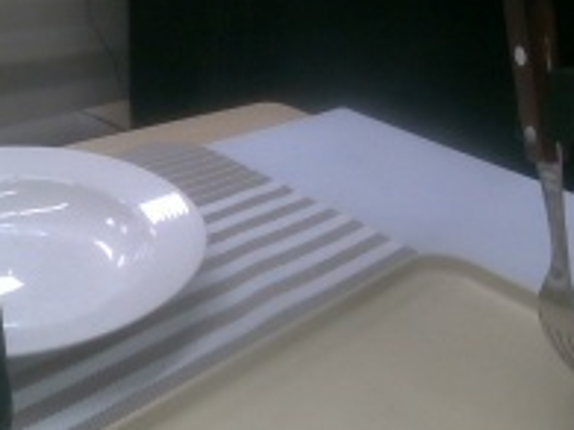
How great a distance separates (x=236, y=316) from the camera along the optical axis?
1.137 feet

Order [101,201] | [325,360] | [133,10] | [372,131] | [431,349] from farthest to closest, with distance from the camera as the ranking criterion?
[133,10] > [372,131] > [101,201] > [431,349] > [325,360]

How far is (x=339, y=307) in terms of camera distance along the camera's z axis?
35.3cm

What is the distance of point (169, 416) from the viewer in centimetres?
26.7

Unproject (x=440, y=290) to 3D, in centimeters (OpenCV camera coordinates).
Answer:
(9.3, 4.7, 39.6)

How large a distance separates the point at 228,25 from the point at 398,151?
2.919ft

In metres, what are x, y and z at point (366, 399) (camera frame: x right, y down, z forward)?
(0.038, 0.088, 0.301)

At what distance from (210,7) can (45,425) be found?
1.258m

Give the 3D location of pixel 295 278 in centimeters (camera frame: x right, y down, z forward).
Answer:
(0.5, 3.9, 39.0)

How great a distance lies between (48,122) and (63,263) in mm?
1441

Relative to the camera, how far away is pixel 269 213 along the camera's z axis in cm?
46.1

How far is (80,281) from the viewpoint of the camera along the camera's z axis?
0.345 meters

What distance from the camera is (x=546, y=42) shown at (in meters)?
0.220

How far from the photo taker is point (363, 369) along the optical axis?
1.048 ft

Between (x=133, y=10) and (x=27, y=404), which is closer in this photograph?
(x=27, y=404)

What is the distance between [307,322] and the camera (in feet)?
1.092

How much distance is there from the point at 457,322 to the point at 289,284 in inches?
3.90

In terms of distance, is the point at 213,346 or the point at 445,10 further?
the point at 445,10

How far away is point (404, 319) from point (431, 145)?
1.002 ft

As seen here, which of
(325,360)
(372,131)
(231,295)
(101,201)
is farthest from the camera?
(372,131)

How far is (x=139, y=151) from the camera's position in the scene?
21.74 inches

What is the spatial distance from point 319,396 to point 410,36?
78.3cm

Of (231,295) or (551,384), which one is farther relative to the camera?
(231,295)
